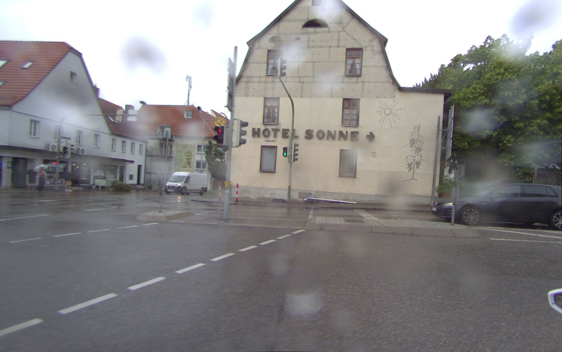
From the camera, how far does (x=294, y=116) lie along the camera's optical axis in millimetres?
18360

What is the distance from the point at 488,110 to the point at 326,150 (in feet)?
31.2

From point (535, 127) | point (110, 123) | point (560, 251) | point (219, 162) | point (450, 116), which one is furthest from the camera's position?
point (219, 162)

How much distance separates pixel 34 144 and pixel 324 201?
74.5 ft

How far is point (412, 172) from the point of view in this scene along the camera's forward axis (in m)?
17.2

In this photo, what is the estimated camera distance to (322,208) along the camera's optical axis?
1787 centimetres

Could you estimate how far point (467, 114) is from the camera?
60.0 feet

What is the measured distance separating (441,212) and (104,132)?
32.1 m

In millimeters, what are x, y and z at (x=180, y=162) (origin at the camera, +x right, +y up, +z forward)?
(-17980, 2616, 50432)

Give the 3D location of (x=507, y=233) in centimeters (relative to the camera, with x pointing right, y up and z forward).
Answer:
(579, -138, 744)

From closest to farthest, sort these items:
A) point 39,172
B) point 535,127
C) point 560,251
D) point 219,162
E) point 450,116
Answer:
point 560,251 < point 535,127 < point 450,116 < point 39,172 < point 219,162

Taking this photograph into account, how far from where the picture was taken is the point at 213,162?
46.8 meters

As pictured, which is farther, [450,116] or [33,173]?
[33,173]

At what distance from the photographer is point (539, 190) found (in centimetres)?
943

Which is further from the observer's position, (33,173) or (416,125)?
(33,173)

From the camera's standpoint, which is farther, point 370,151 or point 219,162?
point 219,162

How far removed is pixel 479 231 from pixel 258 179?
43.0 ft

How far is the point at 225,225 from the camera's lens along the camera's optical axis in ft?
25.1

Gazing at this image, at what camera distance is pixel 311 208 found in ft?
59.0

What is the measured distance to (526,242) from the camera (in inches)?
255

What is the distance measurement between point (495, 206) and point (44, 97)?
30.1 meters

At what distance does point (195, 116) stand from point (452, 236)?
1904 inches

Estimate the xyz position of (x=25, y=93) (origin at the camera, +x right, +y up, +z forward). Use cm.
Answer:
(-1906, 604, 2134)
